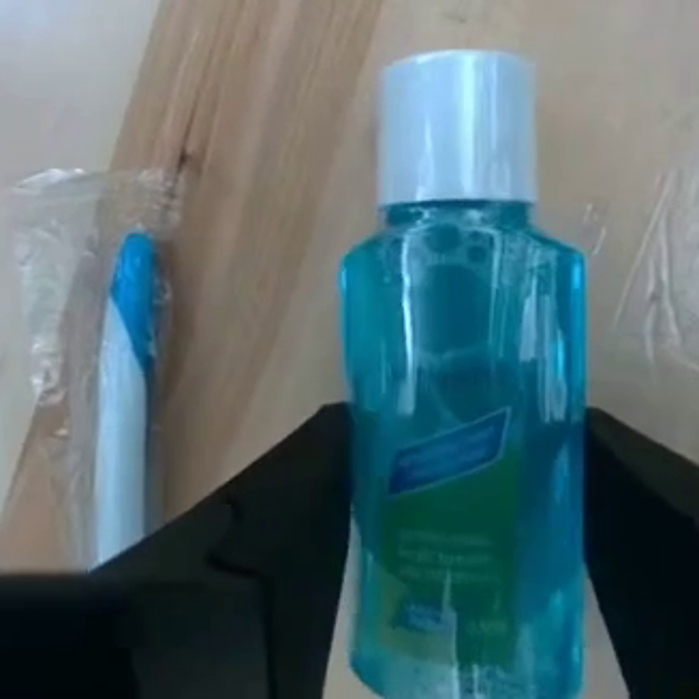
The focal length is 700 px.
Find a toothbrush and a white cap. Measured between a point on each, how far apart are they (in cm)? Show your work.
Toothbrush: pixel (127, 332), depth ≈ 10.8 cm
White cap: pixel (460, 144), depth ≈ 8.7 cm
Difference across the image ≈ 5.6 cm
Depth difference = 10.8 - 8.7 = 2.1 cm
Total distance = √(difference across the image² + depth difference²) = √(5.6² + 2.1²) = 6.0 cm
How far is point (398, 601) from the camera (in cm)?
8.6
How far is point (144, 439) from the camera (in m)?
0.111
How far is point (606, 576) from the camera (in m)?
0.090
